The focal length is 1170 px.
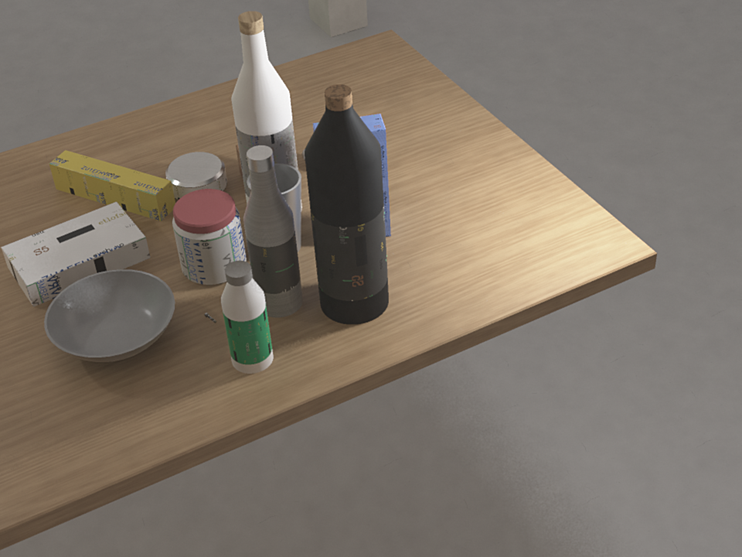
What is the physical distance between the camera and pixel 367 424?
2440mm

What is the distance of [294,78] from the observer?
75.22 inches

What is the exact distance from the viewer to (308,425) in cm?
244.7

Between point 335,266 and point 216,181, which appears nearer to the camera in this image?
point 335,266

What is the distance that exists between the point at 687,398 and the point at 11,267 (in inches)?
58.28

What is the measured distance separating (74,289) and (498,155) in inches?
25.26

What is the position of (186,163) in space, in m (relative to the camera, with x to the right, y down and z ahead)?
(-0.265, -0.165, 1.681)

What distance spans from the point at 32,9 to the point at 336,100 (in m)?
2.947

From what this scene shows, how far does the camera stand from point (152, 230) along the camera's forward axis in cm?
162.3

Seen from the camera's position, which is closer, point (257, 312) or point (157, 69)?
point (257, 312)

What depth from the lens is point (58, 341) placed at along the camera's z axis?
55.87 inches

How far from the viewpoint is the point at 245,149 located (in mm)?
1544

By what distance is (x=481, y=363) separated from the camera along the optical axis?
8.389 feet

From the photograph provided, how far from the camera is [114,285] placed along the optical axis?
1498 millimetres

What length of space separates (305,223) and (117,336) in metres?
0.315

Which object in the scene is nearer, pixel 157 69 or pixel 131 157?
pixel 131 157

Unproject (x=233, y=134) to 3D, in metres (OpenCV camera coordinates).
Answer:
(-0.212, -0.222, 1.795)

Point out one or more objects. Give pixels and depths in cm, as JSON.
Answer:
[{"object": "jar", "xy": [207, 235], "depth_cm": 147.2}, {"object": "bottle", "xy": [271, 237], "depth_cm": 139.1}]
